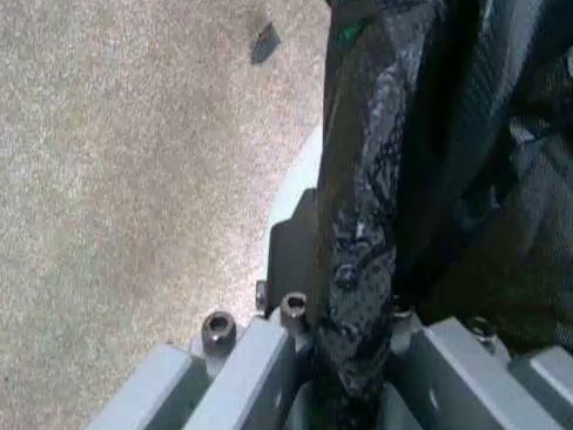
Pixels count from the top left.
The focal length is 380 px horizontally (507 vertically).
Weighing point column 217, row 424 against point column 406, row 337 for camera distance, the nearer is point column 217, row 424.
Measured from the camera, point column 203, row 140 sits behind point column 52, row 96 by 11.5 cm.
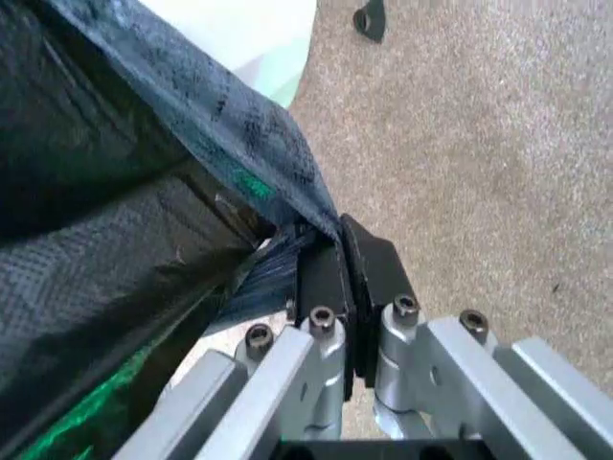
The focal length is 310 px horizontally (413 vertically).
Weighing point column 394, row 175 against point column 601, row 354 for camera distance, the nearer is point column 601, row 354.
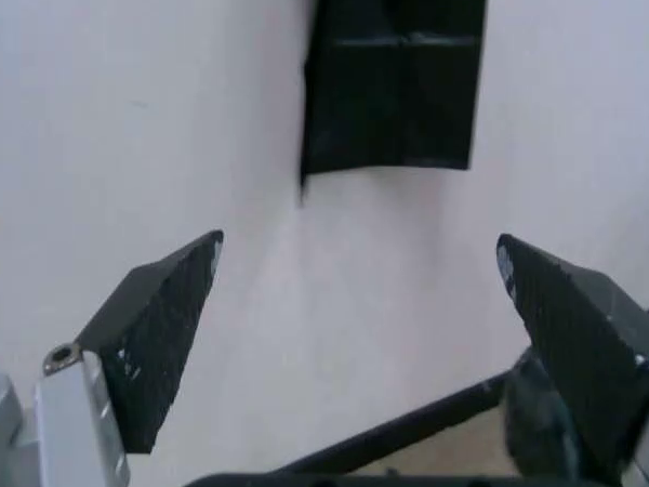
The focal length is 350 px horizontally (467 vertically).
Weighing point column 621, row 140 against point column 24, row 215 for camera distance, the nearer is point column 24, row 215.
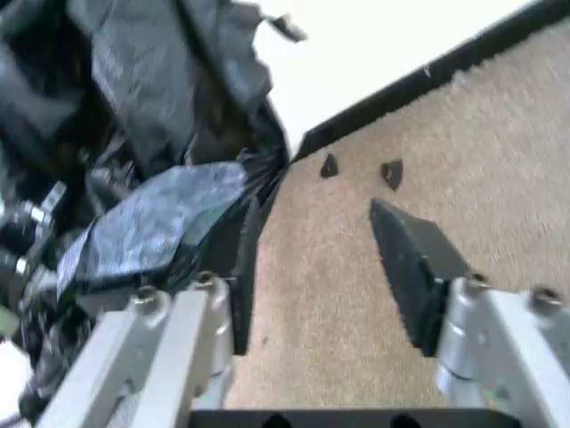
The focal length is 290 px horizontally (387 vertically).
Weighing point column 297, row 166 against point column 389, row 306 for camera distance, the nearer is point column 389, row 306.
